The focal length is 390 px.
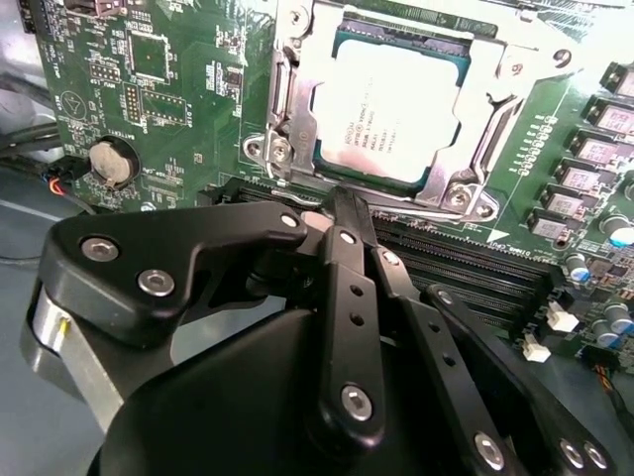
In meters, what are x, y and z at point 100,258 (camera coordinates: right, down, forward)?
(-0.040, 0.004, 0.073)

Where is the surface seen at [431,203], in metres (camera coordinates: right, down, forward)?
(0.044, -0.012, 0.149)

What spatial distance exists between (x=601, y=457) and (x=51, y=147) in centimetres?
24.9

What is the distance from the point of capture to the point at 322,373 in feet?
0.224

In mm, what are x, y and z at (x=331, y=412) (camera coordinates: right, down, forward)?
(2, 28, 62)

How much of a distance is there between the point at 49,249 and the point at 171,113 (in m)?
0.107

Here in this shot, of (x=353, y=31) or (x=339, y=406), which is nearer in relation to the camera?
(x=339, y=406)

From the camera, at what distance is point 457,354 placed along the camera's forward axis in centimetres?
9.1

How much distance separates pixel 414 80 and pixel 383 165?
0.101 feet

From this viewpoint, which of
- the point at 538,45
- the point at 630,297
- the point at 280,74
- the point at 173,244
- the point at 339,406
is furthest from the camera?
the point at 630,297

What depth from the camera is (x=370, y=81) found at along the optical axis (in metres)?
0.128

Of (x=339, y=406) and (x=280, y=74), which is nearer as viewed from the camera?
(x=339, y=406)

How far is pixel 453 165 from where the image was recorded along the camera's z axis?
0.457 feet

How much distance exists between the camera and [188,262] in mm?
82

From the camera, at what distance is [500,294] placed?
16.9cm

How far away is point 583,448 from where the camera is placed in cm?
8.2

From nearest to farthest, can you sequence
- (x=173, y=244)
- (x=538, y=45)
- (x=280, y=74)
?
(x=173, y=244) → (x=538, y=45) → (x=280, y=74)

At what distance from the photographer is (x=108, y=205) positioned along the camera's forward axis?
0.201 metres

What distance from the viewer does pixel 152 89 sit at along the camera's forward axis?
158mm

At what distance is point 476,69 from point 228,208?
87 mm

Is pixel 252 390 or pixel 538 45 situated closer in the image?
pixel 252 390

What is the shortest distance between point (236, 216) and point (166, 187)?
9.8 cm

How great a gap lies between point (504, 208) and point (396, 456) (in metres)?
0.112
